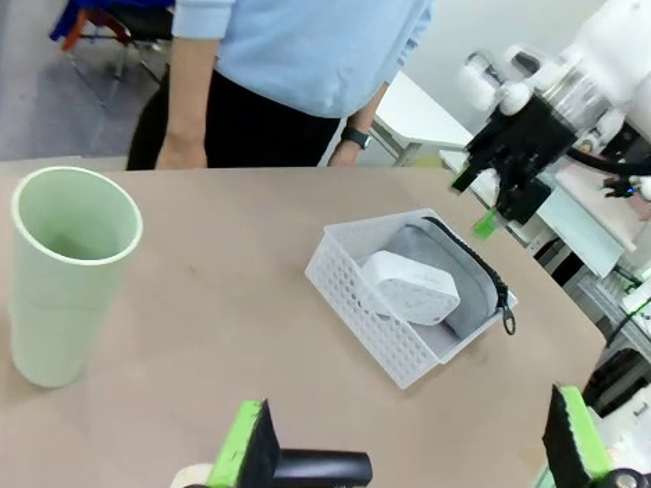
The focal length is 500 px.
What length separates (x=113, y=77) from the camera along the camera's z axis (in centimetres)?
237.0

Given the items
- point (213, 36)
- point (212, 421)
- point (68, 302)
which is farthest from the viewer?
point (213, 36)

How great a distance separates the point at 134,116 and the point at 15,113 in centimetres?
59.1

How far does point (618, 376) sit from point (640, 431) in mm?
1571

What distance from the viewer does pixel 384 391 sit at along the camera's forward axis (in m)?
0.56

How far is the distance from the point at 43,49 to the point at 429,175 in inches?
86.05

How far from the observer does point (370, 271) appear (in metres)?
0.62

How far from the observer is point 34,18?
7.750 ft

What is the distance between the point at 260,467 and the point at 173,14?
8.842 feet

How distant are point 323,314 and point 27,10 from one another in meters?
2.90

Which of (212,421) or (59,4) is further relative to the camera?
(59,4)

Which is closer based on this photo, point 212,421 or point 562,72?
point 212,421

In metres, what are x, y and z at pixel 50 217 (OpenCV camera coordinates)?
(-0.198, -0.019, 0.325)

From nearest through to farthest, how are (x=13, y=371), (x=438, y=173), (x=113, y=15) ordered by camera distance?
(x=13, y=371) → (x=438, y=173) → (x=113, y=15)

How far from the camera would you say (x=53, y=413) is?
1.120 ft

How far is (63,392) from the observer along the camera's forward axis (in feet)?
1.18

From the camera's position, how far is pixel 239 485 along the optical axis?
102 millimetres

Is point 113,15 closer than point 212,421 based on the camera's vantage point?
No

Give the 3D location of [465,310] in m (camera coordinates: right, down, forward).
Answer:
(0.197, 0.095, 0.690)

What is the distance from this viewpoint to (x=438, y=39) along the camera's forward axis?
253.9 centimetres

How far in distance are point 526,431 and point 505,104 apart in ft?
1.45

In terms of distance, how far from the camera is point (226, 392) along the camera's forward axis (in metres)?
0.45

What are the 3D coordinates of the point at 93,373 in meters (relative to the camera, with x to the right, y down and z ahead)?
(-0.198, 0.107, 0.388)
